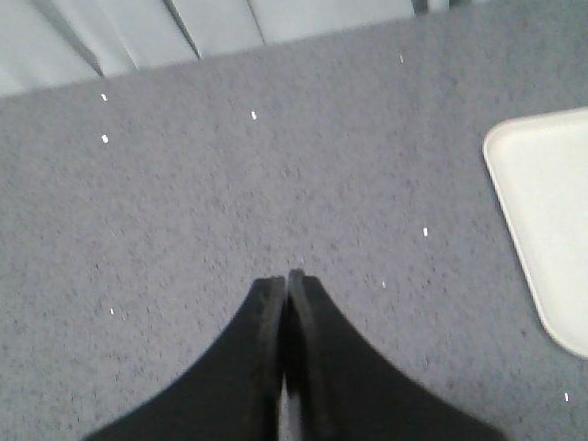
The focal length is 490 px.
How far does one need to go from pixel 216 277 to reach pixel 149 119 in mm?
254

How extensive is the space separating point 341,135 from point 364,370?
1.522 feet

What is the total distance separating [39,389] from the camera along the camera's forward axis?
0.431 metres

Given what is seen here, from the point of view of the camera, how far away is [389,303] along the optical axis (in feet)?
1.346

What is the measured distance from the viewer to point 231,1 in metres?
0.577

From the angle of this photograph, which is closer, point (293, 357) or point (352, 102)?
point (293, 357)

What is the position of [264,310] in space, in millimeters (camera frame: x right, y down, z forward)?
(-6, 18, 101)

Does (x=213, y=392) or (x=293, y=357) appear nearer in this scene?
(x=213, y=392)

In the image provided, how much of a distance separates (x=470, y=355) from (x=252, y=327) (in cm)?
32.4

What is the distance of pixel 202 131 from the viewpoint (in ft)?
1.877

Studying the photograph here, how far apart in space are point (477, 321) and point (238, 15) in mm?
443

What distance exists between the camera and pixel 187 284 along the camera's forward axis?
459 millimetres

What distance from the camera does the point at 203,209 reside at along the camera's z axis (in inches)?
19.93

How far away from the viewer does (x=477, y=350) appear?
0.376m

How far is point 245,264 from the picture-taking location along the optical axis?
0.459 meters

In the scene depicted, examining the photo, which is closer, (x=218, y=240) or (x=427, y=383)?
(x=427, y=383)

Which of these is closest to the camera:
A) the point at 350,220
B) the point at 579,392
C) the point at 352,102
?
the point at 579,392

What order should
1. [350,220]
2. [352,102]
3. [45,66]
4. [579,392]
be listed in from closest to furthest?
[579,392]
[350,220]
[352,102]
[45,66]

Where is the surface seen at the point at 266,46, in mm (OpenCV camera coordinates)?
(-37, -229, 633)

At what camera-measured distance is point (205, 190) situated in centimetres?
52.0

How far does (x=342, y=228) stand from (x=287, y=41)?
0.301 metres

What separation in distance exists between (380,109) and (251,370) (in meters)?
0.490

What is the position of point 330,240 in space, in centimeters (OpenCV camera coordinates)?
(3.4, 1.9, 45.5)
